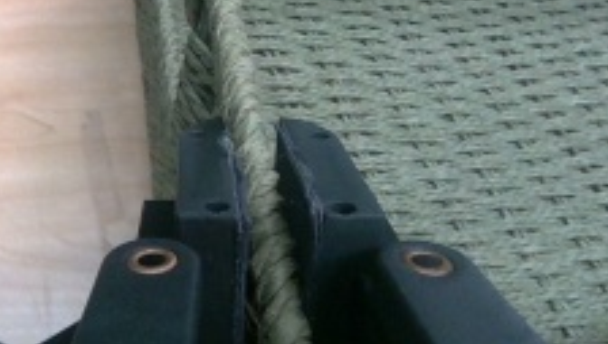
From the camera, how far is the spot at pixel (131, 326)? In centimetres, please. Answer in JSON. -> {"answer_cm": 6.1}
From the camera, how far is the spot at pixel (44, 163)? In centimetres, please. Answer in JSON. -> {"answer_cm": 20.8}
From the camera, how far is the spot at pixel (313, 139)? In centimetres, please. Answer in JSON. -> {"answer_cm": 10.0}
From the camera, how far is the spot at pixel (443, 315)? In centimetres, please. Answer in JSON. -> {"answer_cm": 6.8}
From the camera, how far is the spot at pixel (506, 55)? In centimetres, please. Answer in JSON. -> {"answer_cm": 29.5}
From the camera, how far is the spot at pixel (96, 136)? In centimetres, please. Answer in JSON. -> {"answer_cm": 22.2}
